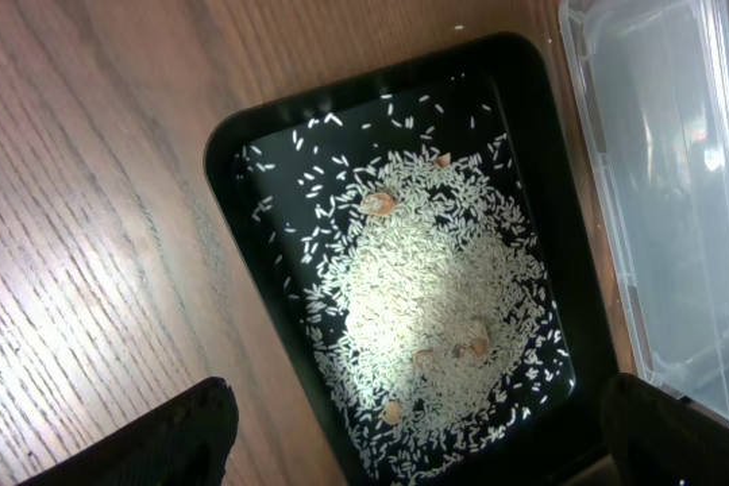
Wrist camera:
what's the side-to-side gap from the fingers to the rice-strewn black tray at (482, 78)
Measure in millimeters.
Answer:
right: 43
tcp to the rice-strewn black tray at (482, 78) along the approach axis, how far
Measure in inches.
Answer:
8.8
